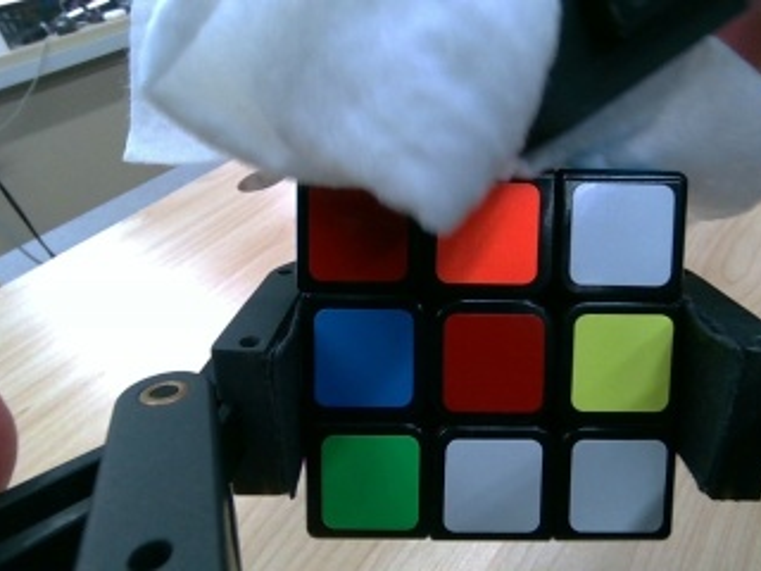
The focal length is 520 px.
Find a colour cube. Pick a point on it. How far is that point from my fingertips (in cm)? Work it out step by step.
Where the fingertips would meet: pixel (468, 294), depth ≈ 11.2 cm
Colour cube: pixel (491, 334), depth ≈ 8.0 cm
Forward = object depth − fingertip depth = 8.0 − 11.2 = -3.2 cm
Right of the fingertips ≈ 0.1 cm
Down from the fingertips ≈ 0.6 cm
Straight-line distance = √(forward² + right² + down²) = √((-3.2)² + 0.1² + 0.6²) = 3.3 cm
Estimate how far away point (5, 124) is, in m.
1.242
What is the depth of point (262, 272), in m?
0.346
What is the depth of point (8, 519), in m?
0.061
